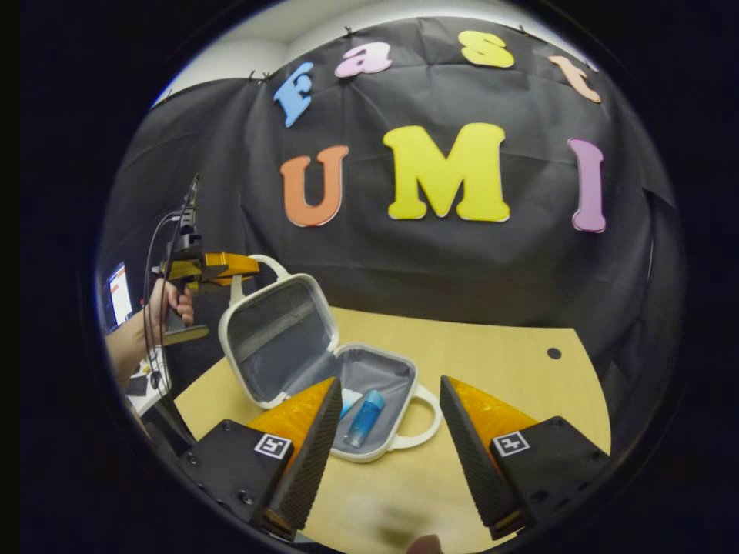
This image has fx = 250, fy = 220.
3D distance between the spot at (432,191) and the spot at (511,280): 16 in
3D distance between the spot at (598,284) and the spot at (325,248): 38 in
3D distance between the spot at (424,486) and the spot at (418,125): 40 in
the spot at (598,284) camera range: 22 in
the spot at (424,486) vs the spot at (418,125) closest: the spot at (424,486)
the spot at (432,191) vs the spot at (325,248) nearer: the spot at (432,191)
